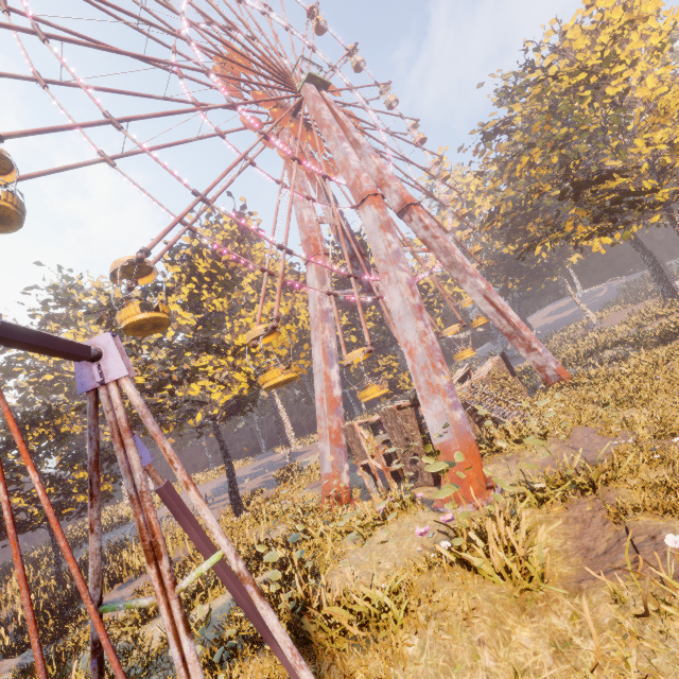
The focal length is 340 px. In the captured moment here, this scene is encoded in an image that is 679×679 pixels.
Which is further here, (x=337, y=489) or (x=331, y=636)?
(x=337, y=489)

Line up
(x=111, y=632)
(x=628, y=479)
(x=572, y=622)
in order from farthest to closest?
(x=111, y=632) → (x=628, y=479) → (x=572, y=622)

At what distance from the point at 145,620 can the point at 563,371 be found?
2591cm

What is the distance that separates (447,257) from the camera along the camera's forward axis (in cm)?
2294

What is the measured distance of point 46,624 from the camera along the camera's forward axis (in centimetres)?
1702

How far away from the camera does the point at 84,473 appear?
21.5 meters

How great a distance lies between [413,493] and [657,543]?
795cm

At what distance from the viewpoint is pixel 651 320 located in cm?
3138

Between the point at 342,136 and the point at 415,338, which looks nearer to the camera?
the point at 415,338

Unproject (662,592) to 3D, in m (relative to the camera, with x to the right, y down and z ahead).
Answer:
(4.79, 3.76, 5.04)

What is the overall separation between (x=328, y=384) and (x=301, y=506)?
6848 mm

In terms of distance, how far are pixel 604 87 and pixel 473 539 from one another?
24364 millimetres

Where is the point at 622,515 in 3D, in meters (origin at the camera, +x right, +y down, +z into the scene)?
(6.22, 3.86, 7.47)

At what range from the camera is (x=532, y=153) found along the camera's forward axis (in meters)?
22.7

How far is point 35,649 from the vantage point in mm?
1492

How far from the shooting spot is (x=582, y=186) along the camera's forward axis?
17422mm

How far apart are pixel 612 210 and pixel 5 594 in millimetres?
44551

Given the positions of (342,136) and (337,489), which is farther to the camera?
(342,136)

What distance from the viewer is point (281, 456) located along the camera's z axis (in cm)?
4747

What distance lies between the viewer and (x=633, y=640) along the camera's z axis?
4.68 metres

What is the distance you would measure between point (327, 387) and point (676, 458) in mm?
15039

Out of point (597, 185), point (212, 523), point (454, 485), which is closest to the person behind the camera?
point (212, 523)

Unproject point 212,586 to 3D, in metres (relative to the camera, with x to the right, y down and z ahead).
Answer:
(-4.90, 9.54, 13.12)
